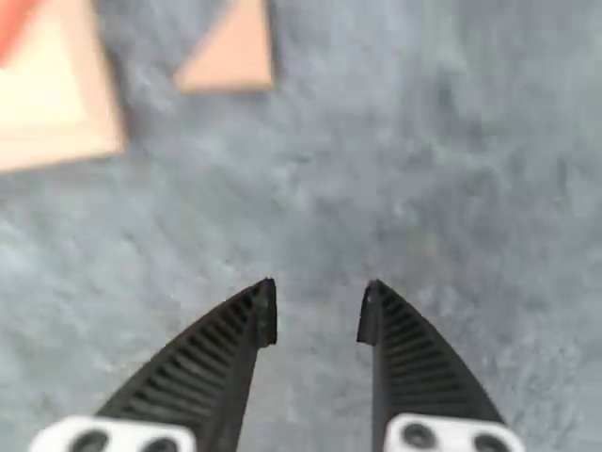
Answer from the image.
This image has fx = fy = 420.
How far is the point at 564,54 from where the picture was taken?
0.154 meters
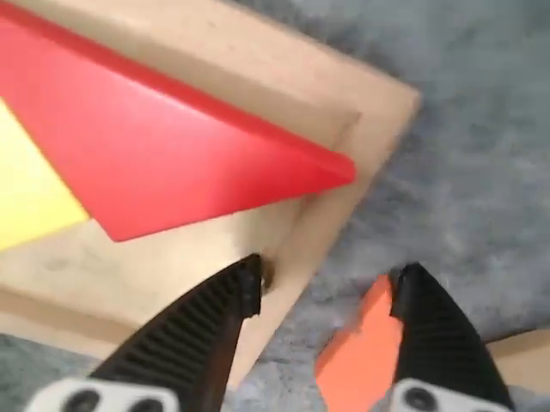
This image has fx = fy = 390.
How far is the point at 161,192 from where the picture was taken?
0.099 meters
